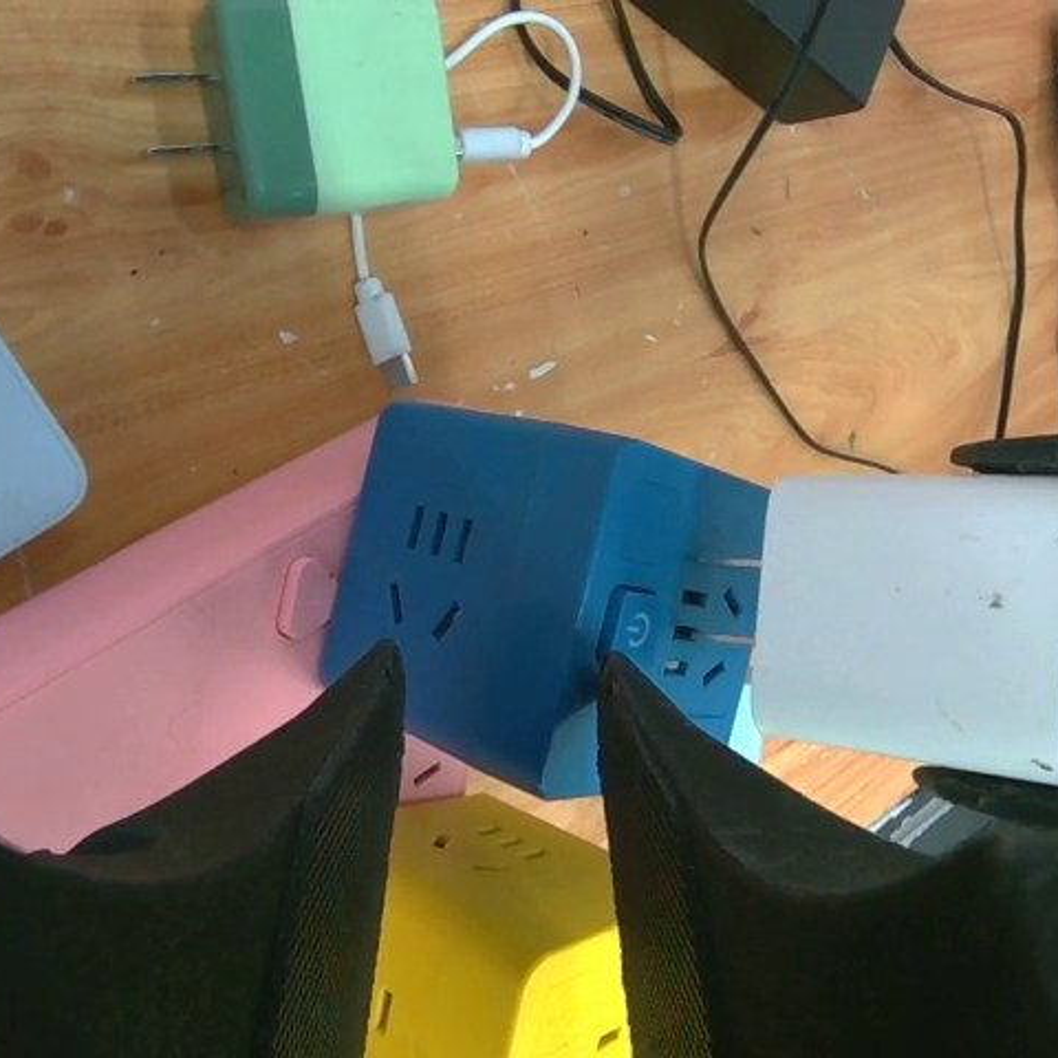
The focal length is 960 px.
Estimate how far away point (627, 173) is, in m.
0.256
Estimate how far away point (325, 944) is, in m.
0.079
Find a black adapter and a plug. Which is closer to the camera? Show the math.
Black adapter: pixel (752, 45), depth ≈ 24.7 cm
Plug: pixel (556, 545), depth ≈ 14.9 cm
Depths: 14.9 < 24.7
Closer: plug
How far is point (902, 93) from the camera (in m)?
0.311
